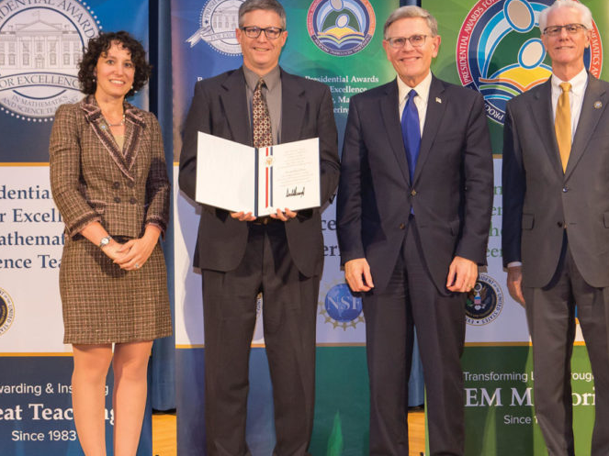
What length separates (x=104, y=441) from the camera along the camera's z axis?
3.03m

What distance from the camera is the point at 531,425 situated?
3.52 meters

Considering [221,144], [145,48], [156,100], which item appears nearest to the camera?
[221,144]

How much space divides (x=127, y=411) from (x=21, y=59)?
169 centimetres

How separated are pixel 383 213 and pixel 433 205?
0.20 m

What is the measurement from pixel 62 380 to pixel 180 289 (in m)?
0.69

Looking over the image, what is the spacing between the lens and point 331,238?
3549mm

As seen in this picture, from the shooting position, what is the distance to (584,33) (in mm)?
3102

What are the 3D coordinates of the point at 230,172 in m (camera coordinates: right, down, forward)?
(-0.29, -0.21, 2.88)

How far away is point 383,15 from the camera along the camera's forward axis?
3.53 m

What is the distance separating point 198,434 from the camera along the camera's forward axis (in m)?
3.47

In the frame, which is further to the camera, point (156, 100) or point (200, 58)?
point (156, 100)

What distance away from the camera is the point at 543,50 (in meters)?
3.55

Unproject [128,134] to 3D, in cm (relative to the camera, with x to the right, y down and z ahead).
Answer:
(-72, -38, 308)

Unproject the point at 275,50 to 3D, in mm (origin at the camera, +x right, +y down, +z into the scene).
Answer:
(-121, -732, 3101)

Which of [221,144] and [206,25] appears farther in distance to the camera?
[206,25]

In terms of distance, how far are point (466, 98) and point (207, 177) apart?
112cm

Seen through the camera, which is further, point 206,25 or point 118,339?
point 206,25

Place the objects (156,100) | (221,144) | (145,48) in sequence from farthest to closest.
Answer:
1. (156,100)
2. (145,48)
3. (221,144)

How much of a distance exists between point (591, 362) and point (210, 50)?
7.07 ft

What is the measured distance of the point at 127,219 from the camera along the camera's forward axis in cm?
299

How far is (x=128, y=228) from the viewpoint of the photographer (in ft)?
9.78

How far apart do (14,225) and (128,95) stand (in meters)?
0.83
